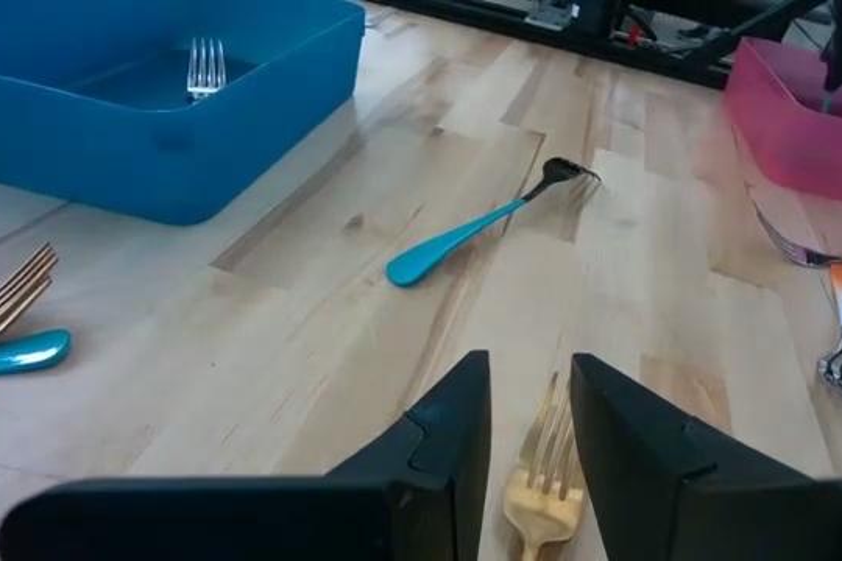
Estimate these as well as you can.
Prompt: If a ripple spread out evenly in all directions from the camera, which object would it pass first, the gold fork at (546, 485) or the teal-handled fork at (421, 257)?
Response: The gold fork

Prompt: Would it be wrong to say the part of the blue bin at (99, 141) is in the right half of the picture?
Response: Yes

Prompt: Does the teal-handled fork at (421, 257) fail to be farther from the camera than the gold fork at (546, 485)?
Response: No

